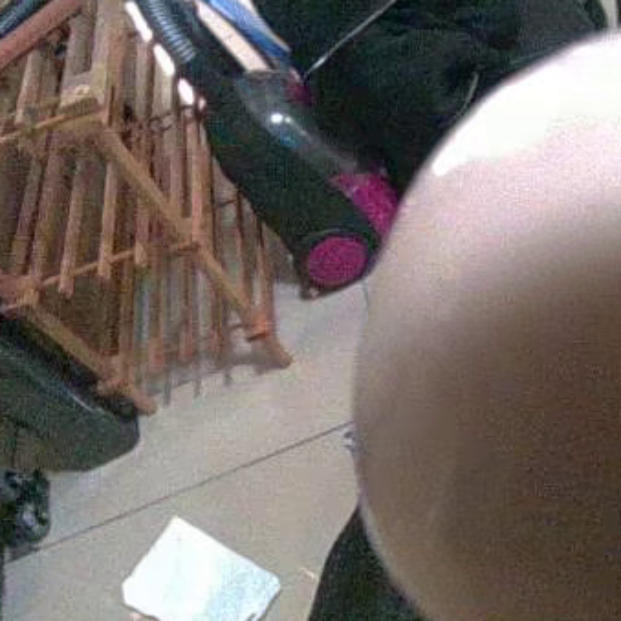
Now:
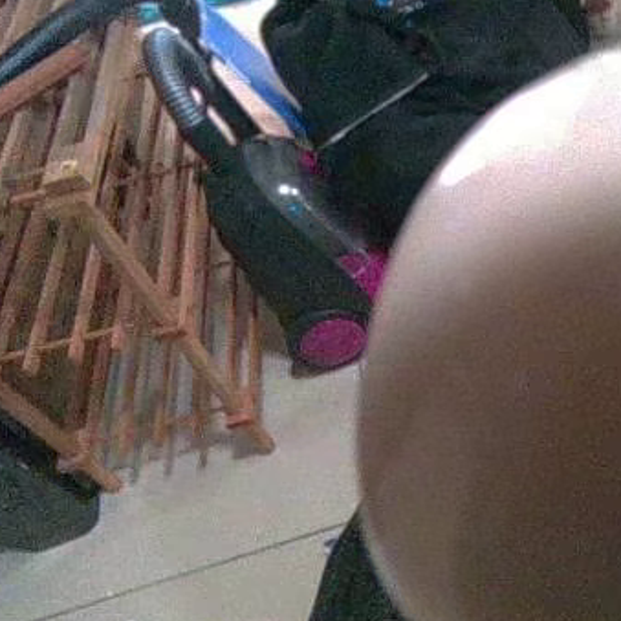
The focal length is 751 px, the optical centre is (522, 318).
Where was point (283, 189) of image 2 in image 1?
[275, 118]
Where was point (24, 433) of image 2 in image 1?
[65, 356]
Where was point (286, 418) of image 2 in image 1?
[299, 335]
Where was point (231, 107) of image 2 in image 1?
[220, 46]
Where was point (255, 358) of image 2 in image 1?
[266, 280]
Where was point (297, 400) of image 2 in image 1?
[307, 318]
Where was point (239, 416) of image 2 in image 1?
[256, 329]
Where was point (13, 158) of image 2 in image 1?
[31, 91]
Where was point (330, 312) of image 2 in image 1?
[329, 231]
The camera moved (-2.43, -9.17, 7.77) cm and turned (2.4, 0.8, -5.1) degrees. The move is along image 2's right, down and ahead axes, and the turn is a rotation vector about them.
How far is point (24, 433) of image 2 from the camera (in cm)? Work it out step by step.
Same point in image 1: (65, 356)
Lens distortion: too large to triangulate
Depth by eye ≈ 80.9 cm
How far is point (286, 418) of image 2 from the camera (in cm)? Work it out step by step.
Same point in image 1: (299, 335)
Lens distortion: small
With the camera's turn undone = (299, 335) rotated by (-2.4, -0.8, 5.1) degrees = (285, 346)
Disparity in y = 346 − 418 = -72 px
Pixels from centre = 346 − 318 = 28 px
Depth = (focal length × move down − pixels from centre × move ahead) / disparity = (751 × (-9.17) − 28 × 7.77) / (-72) = (-6886.67 − 217.56) / (-72) = -7104.23 / (-72) = 98.7 cm
